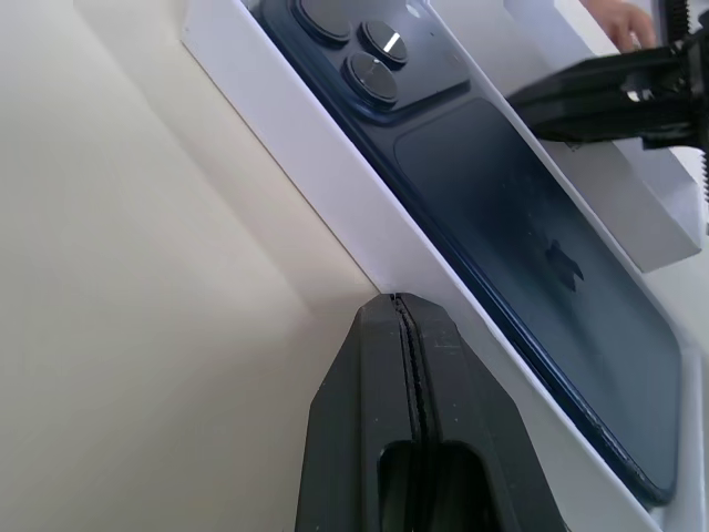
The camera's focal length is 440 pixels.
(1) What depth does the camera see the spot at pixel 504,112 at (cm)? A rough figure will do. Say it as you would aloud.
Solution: Fourteen centimetres.
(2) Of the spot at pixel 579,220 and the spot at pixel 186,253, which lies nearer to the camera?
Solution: The spot at pixel 186,253.
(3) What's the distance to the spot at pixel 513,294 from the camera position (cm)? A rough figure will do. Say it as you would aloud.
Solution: Nine centimetres.
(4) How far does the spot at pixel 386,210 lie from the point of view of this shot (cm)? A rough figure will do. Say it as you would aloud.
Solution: Nine centimetres.
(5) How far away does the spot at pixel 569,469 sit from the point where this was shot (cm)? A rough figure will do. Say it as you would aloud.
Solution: Nine centimetres.
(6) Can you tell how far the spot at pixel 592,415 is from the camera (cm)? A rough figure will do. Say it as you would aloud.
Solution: Nine centimetres.
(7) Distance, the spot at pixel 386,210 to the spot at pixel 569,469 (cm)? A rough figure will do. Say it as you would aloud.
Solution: Six centimetres.
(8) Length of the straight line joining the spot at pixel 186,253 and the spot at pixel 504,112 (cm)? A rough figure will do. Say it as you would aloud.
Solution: Eleven centimetres.
